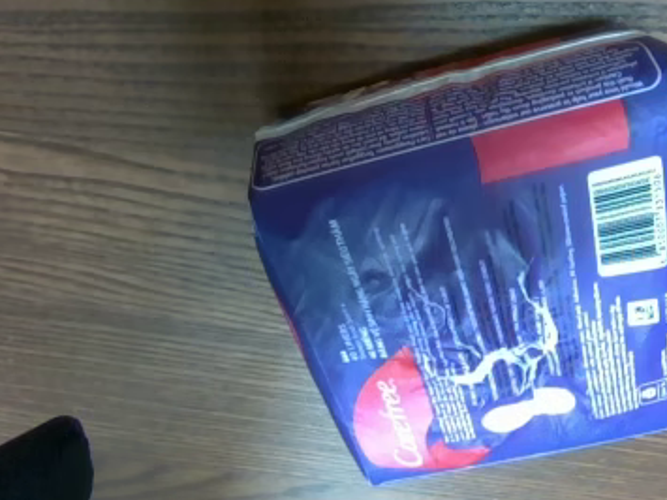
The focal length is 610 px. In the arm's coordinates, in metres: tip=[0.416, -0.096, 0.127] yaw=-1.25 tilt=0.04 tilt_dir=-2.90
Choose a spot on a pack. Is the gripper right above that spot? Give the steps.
Pack: pixel (472, 194)
Spot straight below the gripper: (395, 230)
Gap right in the picture ≈ 0.019 m
Gap up in the picture ≈ 0.010 m
Picture right, in the arm's axes = (cos(yaw), sin(yaw)) = (cos(-1.25), sin(-1.25)) = (0.315, -0.949)
Picture up, in the arm's axes = (-sin(yaw), cos(yaw)) = (0.949, 0.315)
Move = gap right × picture right + gap up × picture up = 0.019 × (0.315, -0.949) + 0.010 × (0.949, 0.315) = (0.015, -0.015) m
New position = tip + move = (0.416, -0.096) + (0.015, -0.015) = (0.431, -0.111) m
Length of the move = √(0.015² + (-0.015)²) = 0.021 m
Lined up (within 0.02 m)? 0.021 ≥ 0.02, so no
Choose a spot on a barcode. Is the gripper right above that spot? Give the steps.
Barcode: pixel (626, 187)
Spot straight below the gripper: (395, 230)
Gap right in the picture ≈ 0.058 m
Gap up in the picture ≈ 0.013 m
Picture right, in the arm's axes = (cos(yaw), sin(yaw)) = (cos(-1.25), sin(-1.25)) = (0.315, -0.949)
Picture up, in the arm's axes = (-sin(yaw), cos(yaw)) = (0.949, 0.315)
Move = gap right × picture right + gap up × picture up = 0.058 × (0.315, -0.949) + 0.013 × (0.949, 0.315) = (0.031, -0.051) m
New position = tip + move = (0.416, -0.096) + (0.031, -0.051) = (0.447, -0.147) m
Length of the move = √(0.031² + (-0.051)²) = 0.060 m
Lined up (within 0.02 m)? 0.060 ≥ 0.02, so no
